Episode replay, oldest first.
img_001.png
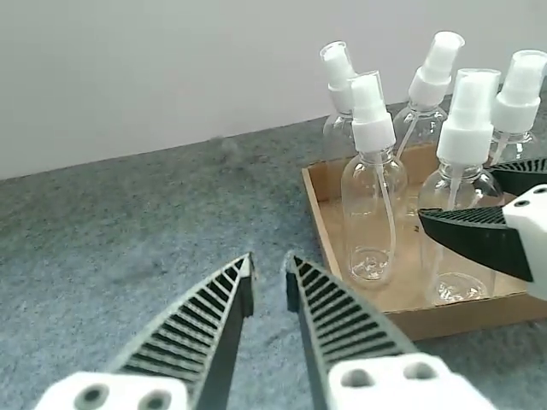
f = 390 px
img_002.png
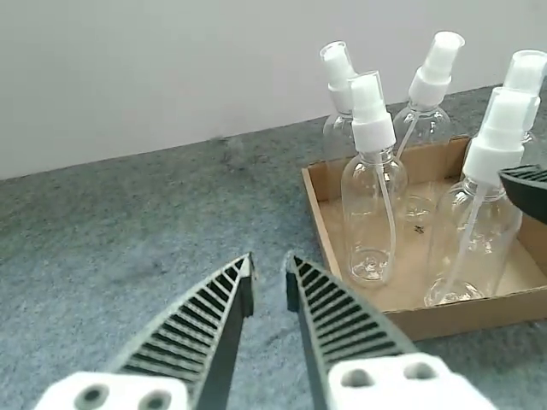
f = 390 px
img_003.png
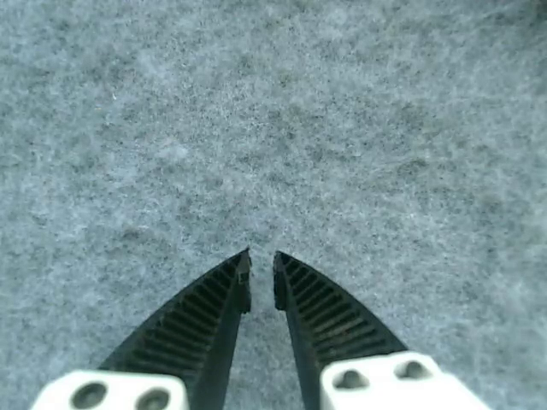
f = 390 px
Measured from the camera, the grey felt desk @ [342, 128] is 13.4 centimetres away.
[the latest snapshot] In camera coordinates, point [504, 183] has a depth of 12.9 centimetres.
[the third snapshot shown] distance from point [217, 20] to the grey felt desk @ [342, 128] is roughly 6.0 centimetres
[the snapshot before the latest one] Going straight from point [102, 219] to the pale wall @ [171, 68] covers 17.5 centimetres.
